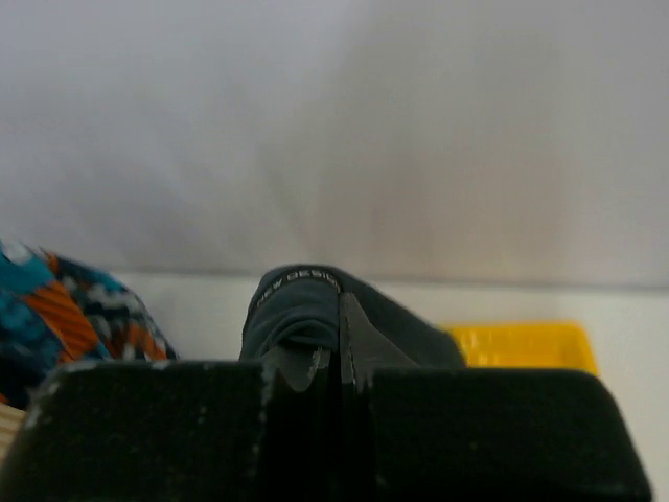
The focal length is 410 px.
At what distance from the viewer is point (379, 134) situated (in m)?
0.431

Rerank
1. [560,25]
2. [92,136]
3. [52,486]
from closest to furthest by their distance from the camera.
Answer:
[52,486] < [560,25] < [92,136]

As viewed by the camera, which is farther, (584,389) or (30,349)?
(30,349)

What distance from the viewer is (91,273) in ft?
1.430

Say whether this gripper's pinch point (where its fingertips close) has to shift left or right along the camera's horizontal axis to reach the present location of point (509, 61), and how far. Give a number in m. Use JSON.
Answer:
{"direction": "right", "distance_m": 0.147}

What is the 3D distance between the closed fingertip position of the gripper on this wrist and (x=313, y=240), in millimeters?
464

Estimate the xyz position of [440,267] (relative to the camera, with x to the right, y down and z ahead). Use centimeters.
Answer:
(15.7, 3.4, 63.0)

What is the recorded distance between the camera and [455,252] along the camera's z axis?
0.593 meters

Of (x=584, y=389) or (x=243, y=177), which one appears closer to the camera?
(x=584, y=389)

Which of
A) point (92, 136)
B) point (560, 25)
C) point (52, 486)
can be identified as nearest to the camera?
point (52, 486)

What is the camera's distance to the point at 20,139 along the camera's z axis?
525 millimetres

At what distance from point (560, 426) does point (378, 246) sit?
576 mm

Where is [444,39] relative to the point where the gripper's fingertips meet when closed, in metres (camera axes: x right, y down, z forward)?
(0.089, -0.189, 0.188)

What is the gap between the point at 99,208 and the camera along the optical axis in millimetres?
628

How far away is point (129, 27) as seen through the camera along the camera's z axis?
0.366 metres

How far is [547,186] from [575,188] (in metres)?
0.032

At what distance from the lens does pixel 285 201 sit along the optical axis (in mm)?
543

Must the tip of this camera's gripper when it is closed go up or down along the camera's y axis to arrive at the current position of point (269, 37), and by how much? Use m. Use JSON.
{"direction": "up", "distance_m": 0.200}

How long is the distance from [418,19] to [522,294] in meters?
0.443

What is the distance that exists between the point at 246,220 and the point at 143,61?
25.2cm

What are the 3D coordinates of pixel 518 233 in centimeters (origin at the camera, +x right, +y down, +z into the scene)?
(23.9, -1.5, 53.8)

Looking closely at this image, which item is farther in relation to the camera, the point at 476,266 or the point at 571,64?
the point at 476,266

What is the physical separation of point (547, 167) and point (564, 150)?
0.028m

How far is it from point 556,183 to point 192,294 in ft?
1.957

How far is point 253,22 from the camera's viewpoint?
34.7 cm

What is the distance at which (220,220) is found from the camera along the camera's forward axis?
1.981 feet

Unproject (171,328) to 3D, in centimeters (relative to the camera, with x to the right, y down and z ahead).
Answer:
(-28.9, 14.4, 68.7)
